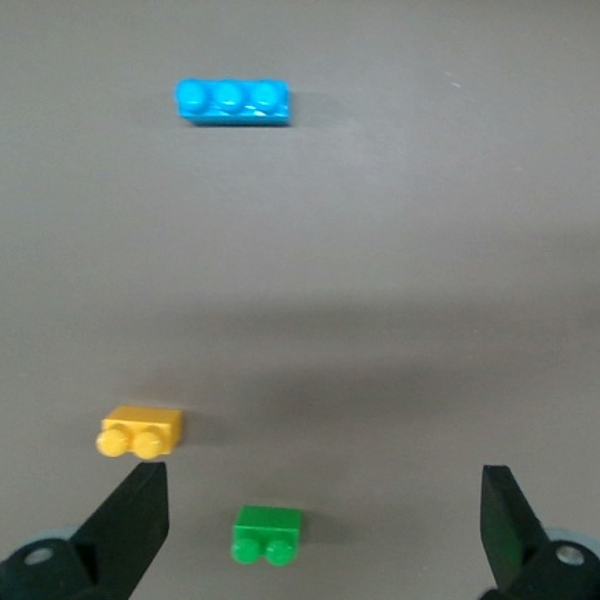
how do i move the hand so it points straight at the blue three-stud brick located at [208, 101], left/right and up/down
Answer: 123 mm left, then 187 mm up
vertical offset of the green brick located at [266, 531] from the tool axis in the gripper frame?
Answer: 219 mm down
From the wrist camera view, how far is the yellow block located at [146, 431] from the fingertips?
Answer: 396 mm
